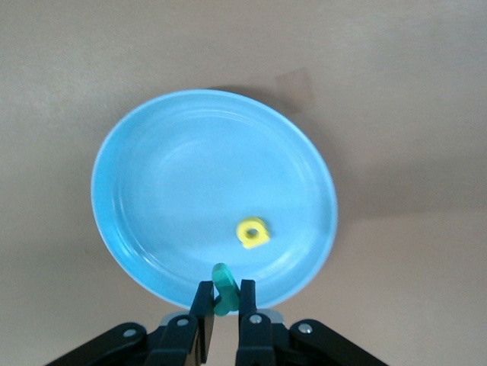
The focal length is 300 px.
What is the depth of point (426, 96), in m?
0.21
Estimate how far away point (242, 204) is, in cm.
24.9
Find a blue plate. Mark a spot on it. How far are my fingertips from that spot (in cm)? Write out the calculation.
Where the fingertips would meet: at (227, 298), depth ≈ 16.4 cm
Blue plate: at (196, 162), depth ≈ 24.0 cm
Forward = object depth - fingertip depth = 24.0 - 16.4 = 7.6 cm
Right of the fingertips ≈ -3.0 cm
Down from the fingertips ≈ -8.2 cm
Distance = √(forward² + right² + down²) = √(7.6² + (-3.0)² + (-8.2)²) = 11.6 cm
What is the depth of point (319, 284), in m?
0.28
